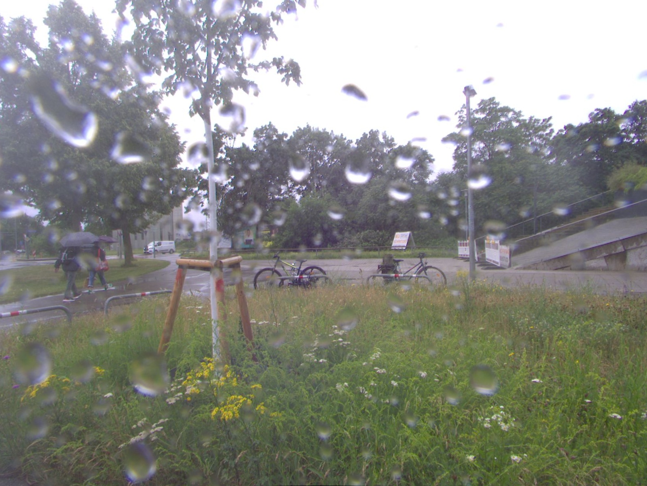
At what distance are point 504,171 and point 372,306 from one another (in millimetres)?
40851

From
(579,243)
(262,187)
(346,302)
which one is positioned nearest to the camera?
(346,302)

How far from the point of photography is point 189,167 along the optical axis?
29.2 meters

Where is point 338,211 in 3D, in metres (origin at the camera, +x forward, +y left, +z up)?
(46.29, -1.70, 3.48)

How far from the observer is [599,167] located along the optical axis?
117 ft

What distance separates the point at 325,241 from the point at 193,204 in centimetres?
1705

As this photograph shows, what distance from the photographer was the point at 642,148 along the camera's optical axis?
37.0 meters

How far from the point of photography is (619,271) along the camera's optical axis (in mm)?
13384

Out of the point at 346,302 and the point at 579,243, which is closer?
the point at 346,302

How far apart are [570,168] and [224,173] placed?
37.1m

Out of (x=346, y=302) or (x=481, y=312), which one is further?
(x=346, y=302)

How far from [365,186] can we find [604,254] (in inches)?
1626

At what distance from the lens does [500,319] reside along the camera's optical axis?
5.47 metres

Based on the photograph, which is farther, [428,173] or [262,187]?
[262,187]

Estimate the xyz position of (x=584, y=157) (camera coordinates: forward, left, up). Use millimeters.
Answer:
(35023, -22740, 7113)

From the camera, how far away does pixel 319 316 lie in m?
6.24

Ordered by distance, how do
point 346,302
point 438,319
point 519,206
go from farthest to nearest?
point 519,206, point 346,302, point 438,319

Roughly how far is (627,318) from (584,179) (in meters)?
36.7

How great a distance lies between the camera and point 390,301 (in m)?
6.82

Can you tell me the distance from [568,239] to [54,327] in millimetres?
15665

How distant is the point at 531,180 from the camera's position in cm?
3816

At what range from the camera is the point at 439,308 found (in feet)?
20.9

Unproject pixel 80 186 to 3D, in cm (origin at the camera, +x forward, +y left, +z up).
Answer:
(1731, 1067, 238)
